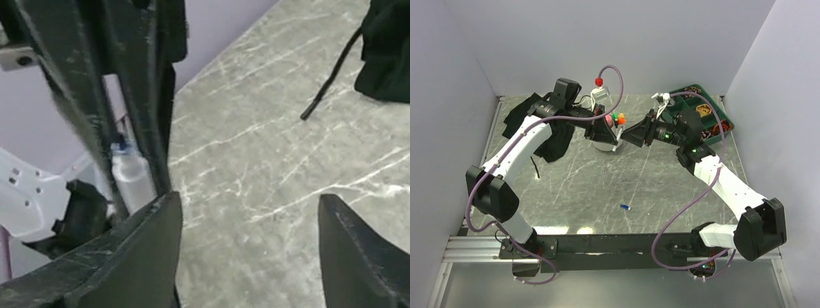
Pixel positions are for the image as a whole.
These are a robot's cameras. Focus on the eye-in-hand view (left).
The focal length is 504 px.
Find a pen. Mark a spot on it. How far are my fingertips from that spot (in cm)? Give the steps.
Where the fingertips would meet: at (246, 203), depth ≈ 14.9 cm
Pen: at (131, 175), depth ≈ 16.5 cm
Forward = object depth - fingertip depth = 16.5 - 14.9 = 1.6 cm
Right of the fingertips ≈ -3.9 cm
Down from the fingertips ≈ -0.7 cm
Distance = √(forward² + right² + down²) = √(1.6² + (-3.9)² + (-0.7)²) = 4.3 cm
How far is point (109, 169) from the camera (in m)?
0.168
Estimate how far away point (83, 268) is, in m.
0.088
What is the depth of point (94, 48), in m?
0.163
